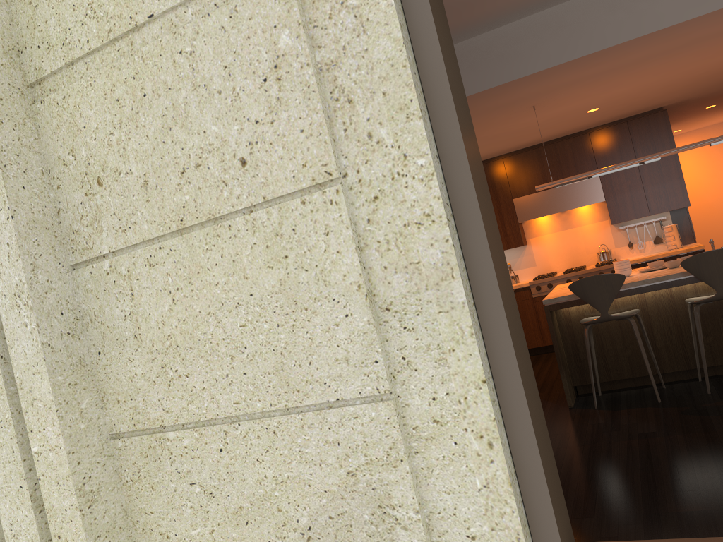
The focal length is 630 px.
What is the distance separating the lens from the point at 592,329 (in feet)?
17.2

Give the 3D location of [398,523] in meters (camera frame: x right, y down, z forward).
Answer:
(0.09, 0.61, 1.52)

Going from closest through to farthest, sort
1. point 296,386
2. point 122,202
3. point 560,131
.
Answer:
point 296,386
point 122,202
point 560,131

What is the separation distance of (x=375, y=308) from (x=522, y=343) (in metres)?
0.37

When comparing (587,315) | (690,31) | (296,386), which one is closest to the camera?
(296,386)

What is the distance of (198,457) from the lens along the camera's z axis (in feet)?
5.83

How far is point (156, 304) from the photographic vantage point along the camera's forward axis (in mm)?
1797

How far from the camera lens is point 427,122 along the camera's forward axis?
1.47 metres

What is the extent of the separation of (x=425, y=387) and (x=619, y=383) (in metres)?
4.45

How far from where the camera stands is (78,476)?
1.81 metres

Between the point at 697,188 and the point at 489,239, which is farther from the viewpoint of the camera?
the point at 697,188

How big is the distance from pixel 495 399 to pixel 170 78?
119 centimetres

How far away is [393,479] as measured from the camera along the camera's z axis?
152 centimetres

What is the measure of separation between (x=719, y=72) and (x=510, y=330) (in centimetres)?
605

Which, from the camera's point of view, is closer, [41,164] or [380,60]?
[380,60]

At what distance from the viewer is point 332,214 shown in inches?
60.2

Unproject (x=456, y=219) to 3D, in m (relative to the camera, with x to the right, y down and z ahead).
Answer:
(0.22, -0.12, 1.48)

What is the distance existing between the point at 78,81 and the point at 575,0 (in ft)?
12.2

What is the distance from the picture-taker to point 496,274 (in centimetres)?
146

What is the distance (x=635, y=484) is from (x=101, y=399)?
282cm

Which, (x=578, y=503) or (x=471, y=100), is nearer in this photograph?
(x=578, y=503)

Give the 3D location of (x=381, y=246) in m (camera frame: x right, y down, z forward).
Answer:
(0.05, -0.06, 1.51)

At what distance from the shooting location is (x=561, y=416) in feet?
16.4
